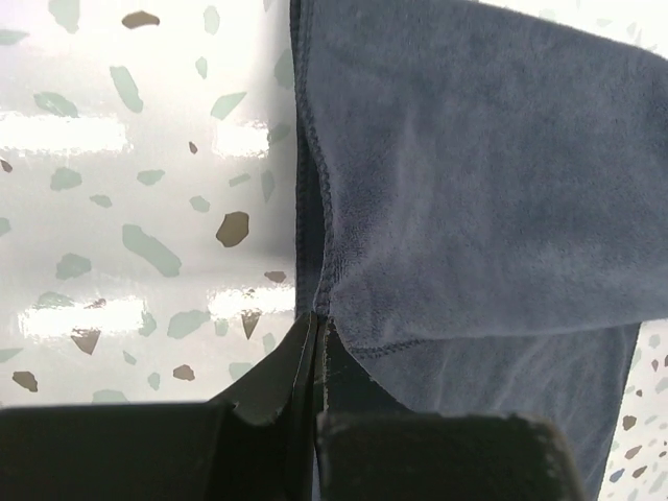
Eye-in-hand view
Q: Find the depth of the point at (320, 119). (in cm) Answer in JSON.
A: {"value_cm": 17.9}
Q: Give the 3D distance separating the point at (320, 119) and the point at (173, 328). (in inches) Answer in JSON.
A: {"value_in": 4.9}
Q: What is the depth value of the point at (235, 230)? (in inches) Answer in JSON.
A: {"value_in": 7.9}
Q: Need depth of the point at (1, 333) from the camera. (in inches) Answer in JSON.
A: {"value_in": 6.9}
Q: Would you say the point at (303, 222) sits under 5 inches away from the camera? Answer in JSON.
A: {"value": false}
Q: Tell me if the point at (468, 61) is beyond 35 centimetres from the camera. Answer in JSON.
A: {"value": false}
